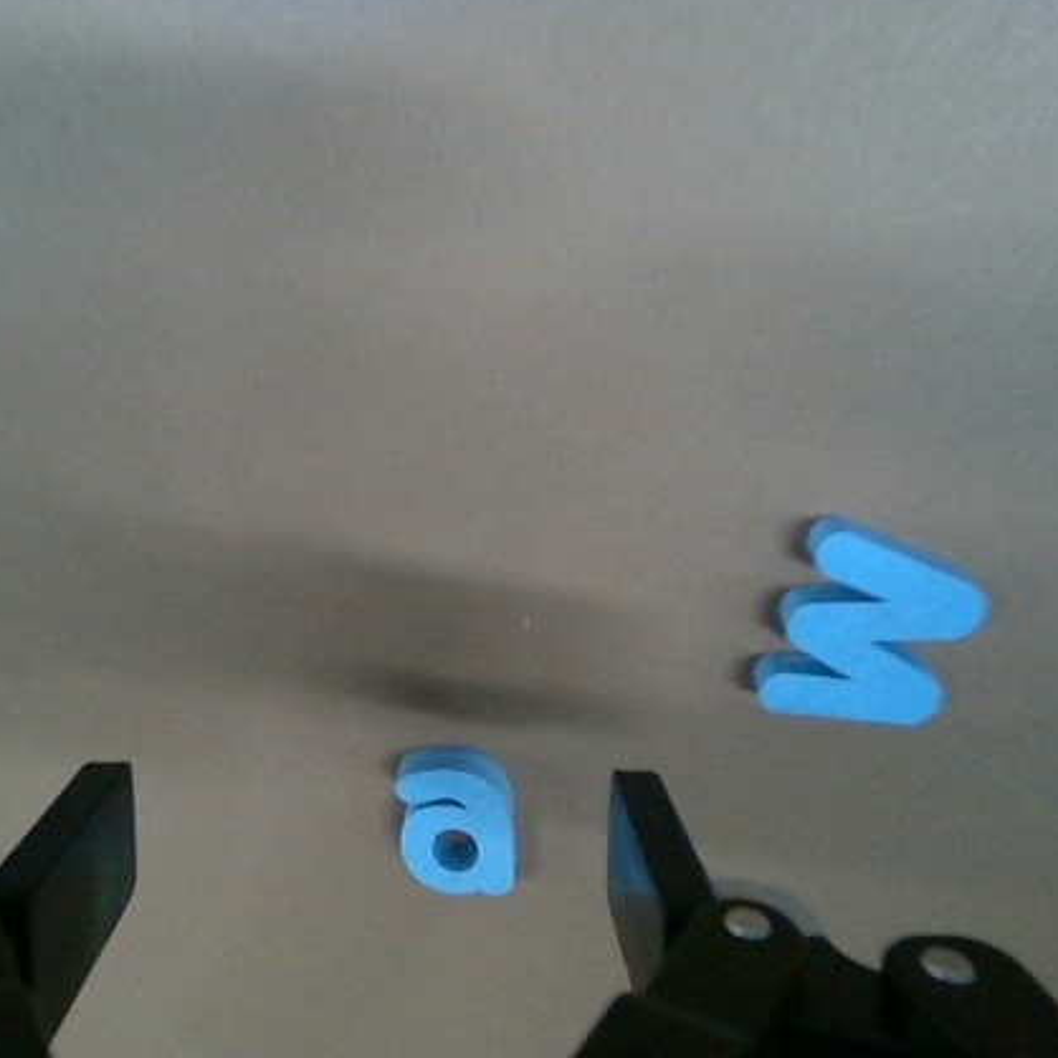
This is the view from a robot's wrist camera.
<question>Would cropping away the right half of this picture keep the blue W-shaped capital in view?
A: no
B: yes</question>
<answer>A: no</answer>
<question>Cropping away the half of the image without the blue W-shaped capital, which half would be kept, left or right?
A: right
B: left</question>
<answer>A: right</answer>
